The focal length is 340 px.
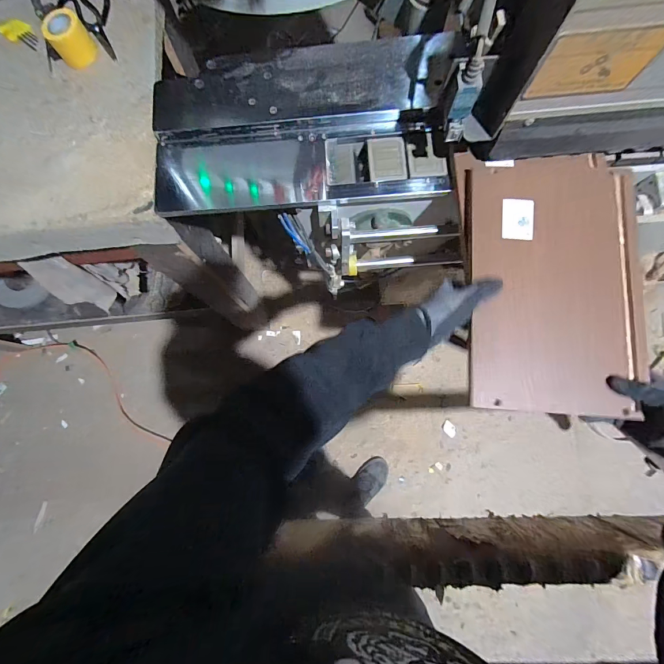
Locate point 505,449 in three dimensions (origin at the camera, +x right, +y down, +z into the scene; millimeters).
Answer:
(672, 458, 1358)

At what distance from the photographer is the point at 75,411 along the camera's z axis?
4.613ft

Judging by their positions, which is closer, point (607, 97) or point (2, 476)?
point (607, 97)

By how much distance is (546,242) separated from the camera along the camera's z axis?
49.2 centimetres

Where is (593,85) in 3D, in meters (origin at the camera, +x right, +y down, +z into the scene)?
(0.291, -0.274, 0.403)

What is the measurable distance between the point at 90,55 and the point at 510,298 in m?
0.826

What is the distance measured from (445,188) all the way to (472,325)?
0.235 meters

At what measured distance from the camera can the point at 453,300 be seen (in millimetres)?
435

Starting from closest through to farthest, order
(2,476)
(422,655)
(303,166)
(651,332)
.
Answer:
(422,655) → (303,166) → (2,476) → (651,332)

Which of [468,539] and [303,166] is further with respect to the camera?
[303,166]

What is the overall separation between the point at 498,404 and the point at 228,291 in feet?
2.683

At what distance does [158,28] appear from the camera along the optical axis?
63.0cm

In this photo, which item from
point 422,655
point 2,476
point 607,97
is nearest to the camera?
point 422,655

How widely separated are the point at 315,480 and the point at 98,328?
1156mm

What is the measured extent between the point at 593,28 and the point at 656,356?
157.2cm

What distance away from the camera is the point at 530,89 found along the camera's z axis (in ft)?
1.322

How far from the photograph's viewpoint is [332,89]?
55.8cm

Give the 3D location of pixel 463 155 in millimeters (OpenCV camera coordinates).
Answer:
(197, -266, 533)

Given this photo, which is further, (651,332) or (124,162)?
(651,332)

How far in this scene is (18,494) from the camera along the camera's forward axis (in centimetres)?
130.2

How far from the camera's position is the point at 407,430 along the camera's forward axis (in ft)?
4.577

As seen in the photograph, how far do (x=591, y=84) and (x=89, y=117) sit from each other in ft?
2.439

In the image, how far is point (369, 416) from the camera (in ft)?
4.550
